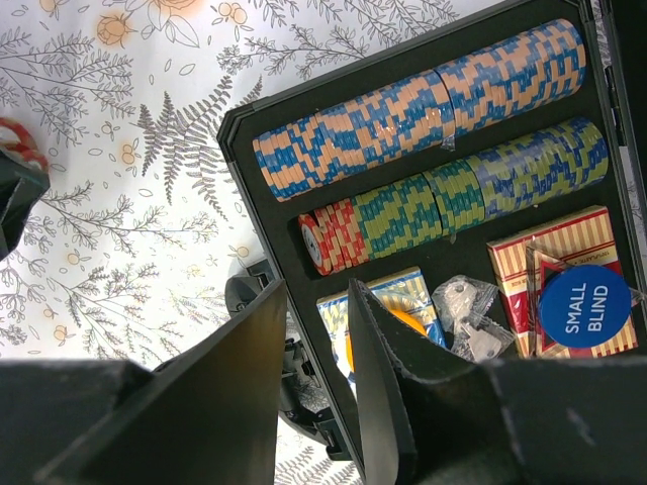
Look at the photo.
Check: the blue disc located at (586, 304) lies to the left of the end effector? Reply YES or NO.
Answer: NO
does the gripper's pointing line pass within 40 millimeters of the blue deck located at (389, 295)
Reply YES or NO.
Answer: NO
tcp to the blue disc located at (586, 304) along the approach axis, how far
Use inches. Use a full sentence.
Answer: Projected onto the approach axis, the distance from the fingertips to the blue disc located at (586, 304) comes to 1.1 inches.
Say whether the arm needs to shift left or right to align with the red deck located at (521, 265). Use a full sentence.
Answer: With respect to the fingers, the red deck located at (521, 265) is located on the right.
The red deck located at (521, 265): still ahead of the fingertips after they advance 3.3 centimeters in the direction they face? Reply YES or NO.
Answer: YES
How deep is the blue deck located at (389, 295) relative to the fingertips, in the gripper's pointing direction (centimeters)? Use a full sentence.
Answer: In the gripper's forward direction, the gap from the tips to the blue deck located at (389, 295) measures 4.2 centimeters.
